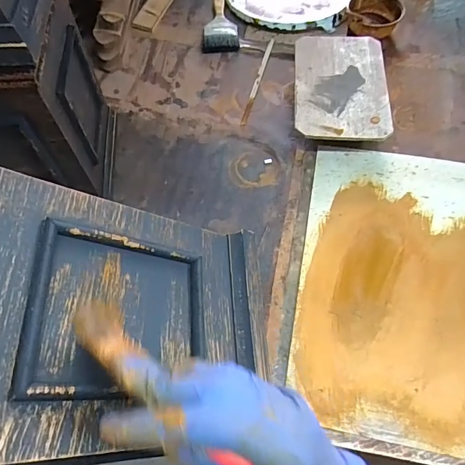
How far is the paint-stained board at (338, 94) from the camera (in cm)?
65.8
